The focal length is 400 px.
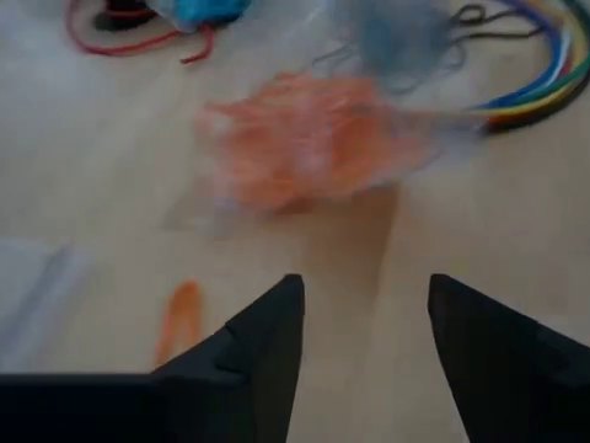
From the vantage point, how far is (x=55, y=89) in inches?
13.96

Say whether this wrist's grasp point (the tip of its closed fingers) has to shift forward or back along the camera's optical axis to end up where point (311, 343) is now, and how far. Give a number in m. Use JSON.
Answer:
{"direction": "forward", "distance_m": 0.069}

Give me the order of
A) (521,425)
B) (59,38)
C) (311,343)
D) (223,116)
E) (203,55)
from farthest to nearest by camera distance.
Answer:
(59,38)
(203,55)
(223,116)
(311,343)
(521,425)

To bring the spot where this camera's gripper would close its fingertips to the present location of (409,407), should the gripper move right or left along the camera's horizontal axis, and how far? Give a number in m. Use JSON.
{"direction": "right", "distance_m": 0.025}

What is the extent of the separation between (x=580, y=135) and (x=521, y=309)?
0.463 feet

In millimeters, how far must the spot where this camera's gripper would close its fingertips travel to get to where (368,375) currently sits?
72

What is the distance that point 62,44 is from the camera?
412 mm

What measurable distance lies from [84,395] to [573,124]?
0.302m

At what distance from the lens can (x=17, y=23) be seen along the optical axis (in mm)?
457

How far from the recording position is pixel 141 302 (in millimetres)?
204

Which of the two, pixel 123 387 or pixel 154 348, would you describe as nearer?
pixel 123 387

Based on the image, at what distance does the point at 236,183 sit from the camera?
0.250 m

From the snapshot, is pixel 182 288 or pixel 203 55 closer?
pixel 182 288

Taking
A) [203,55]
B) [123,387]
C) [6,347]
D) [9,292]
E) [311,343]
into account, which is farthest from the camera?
[203,55]

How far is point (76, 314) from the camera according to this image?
0.671ft

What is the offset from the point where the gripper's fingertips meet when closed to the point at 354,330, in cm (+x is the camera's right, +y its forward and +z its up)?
(0.6, 7.0, -2.9)

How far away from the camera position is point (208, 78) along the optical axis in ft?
1.106

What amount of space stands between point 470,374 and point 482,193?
0.164 m

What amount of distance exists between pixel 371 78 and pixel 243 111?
0.102m

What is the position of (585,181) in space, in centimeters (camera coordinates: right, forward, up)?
(16.9, 21.4, 2.3)

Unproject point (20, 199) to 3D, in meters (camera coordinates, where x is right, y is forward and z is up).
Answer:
(-0.172, 0.267, 0.014)

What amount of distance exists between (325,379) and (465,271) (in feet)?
0.281

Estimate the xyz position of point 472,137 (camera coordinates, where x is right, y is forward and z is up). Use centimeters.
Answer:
(11.6, 25.0, 5.5)

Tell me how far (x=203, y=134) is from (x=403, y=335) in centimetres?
19.6

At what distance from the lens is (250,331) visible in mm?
74

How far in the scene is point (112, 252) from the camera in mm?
228

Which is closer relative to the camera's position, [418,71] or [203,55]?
[418,71]
